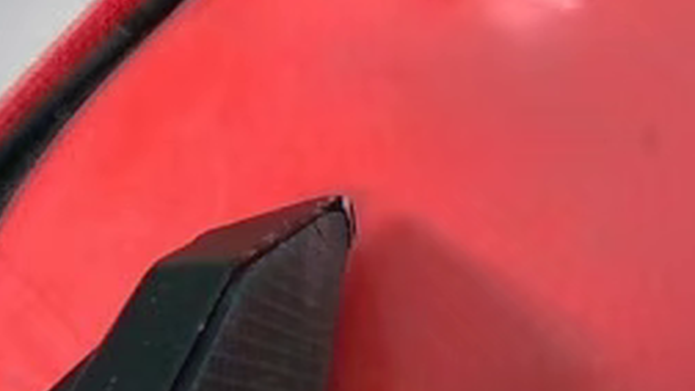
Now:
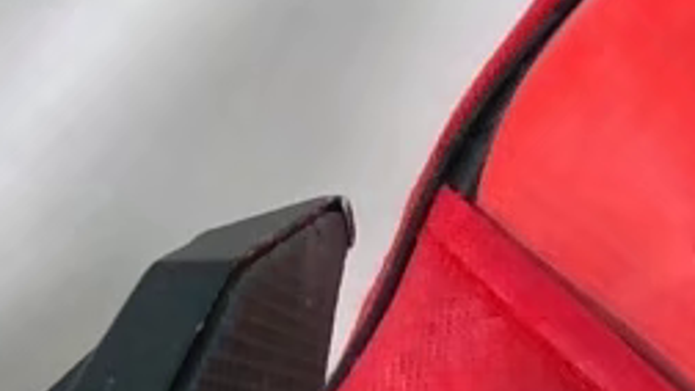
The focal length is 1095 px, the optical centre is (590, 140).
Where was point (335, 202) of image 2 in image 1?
on the gripper
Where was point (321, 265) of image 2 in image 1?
on the gripper
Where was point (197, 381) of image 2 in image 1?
on the gripper
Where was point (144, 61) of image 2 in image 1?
out of view
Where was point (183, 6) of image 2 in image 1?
out of view
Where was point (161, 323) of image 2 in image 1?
on the gripper
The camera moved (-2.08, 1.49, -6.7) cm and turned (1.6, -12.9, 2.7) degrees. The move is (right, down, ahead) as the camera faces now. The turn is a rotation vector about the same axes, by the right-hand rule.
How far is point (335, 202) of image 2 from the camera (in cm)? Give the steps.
Match in image 1: it moves with the camera, so can't triangulate
Estimated depth ≈ 10.5 cm
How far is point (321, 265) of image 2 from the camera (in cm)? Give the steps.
Match in image 1: it moves with the camera, so can't triangulate
Estimated depth ≈ 9.8 cm
